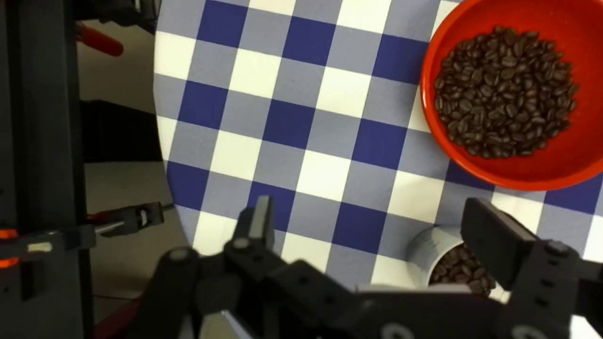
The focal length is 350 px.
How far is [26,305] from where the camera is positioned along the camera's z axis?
0.302 m

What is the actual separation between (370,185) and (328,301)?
0.254m

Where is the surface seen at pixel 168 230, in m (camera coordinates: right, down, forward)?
(-0.432, 0.197, 1.130)

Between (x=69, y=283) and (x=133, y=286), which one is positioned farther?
(x=133, y=286)

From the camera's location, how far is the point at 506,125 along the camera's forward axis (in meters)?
0.302

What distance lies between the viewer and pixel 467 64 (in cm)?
30.0

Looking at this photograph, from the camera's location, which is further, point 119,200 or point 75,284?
point 119,200

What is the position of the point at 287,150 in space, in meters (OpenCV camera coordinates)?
(-0.014, -0.018, 0.336)

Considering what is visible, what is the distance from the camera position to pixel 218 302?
11.3 centimetres

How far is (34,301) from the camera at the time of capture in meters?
0.302

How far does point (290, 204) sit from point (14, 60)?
269 millimetres

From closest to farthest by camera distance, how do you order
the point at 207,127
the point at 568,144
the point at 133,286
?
1. the point at 568,144
2. the point at 207,127
3. the point at 133,286

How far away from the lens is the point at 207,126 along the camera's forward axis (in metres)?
0.342

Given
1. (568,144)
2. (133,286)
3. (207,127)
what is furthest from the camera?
(133,286)

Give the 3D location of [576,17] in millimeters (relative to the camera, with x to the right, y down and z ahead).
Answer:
(211, -117, 265)

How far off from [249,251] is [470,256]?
0.246 m

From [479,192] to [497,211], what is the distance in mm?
199

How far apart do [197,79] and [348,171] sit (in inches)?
6.81

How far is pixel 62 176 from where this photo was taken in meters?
0.300

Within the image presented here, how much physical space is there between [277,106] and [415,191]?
15.5 cm

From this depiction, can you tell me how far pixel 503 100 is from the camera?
302 mm

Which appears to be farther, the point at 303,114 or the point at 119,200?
the point at 119,200

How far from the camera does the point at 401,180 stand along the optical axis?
328 millimetres
